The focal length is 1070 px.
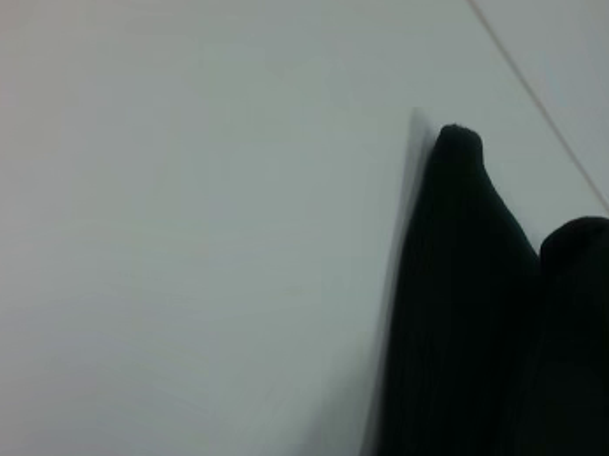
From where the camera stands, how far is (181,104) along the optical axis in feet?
0.707

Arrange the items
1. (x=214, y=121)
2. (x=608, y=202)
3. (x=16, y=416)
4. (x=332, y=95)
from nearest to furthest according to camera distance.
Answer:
1. (x=16, y=416)
2. (x=214, y=121)
3. (x=332, y=95)
4. (x=608, y=202)

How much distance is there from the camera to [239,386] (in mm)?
197

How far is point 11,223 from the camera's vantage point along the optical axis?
0.168m

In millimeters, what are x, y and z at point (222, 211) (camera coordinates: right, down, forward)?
(-16, -3, 212)

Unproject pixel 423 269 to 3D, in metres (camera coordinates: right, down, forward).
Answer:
(0.030, 0.010, 0.267)

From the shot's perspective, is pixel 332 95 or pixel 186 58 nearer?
pixel 186 58

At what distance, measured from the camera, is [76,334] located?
0.556 feet

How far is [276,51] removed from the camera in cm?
25.3

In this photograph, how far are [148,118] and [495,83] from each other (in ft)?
0.598

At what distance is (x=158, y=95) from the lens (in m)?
0.210

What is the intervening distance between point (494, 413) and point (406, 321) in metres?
0.033

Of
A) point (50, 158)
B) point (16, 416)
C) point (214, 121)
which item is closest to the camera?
point (16, 416)

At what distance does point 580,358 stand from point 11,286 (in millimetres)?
182

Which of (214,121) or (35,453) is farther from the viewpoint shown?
(214,121)

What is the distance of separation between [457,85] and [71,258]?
18.6 centimetres

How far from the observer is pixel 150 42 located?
0.704 feet

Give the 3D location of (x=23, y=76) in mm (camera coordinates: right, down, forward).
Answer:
(-47, -25, 182)

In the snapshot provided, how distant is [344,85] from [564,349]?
94 millimetres

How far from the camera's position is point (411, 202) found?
28.0 centimetres

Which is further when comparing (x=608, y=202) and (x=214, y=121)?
(x=608, y=202)

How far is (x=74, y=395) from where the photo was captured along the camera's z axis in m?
0.164

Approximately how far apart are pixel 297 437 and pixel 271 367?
0.015 meters
